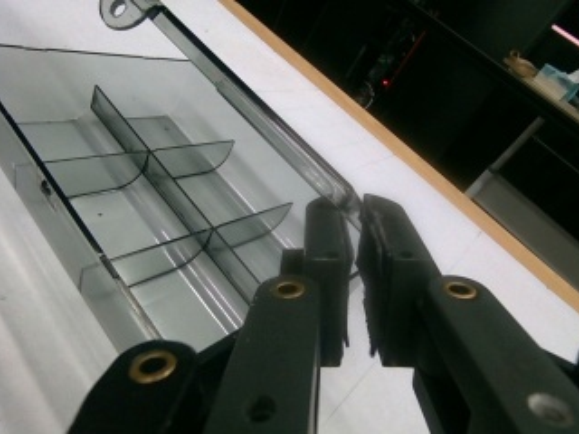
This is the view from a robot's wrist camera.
Report the depth value at point (569,31).
[A] 2.76m [B] 1.31m
-> [B] 1.31m
Report the depth value at point (38,398).
[A] 0.14m [B] 0.23m
-> [A] 0.14m
Report the depth value at point (129,66).
[A] 0.06m [B] 0.12m [C] 0.24m
-> [C] 0.24m
Report the depth value at point (156,188).
[A] 0.22m [B] 0.12m [C] 0.06m
-> [A] 0.22m
Report the depth value at point (509,228).
[A] 1.10m [B] 1.56m
-> [B] 1.56m
Report the depth value at point (205,241).
[A] 0.14m [B] 0.29m [C] 0.09m [D] 0.20m
-> [D] 0.20m
how far away is point (20,402) from the camera in this shot
[A] 0.04m [B] 0.02m [C] 0.14m [D] 0.07m
-> [C] 0.14m
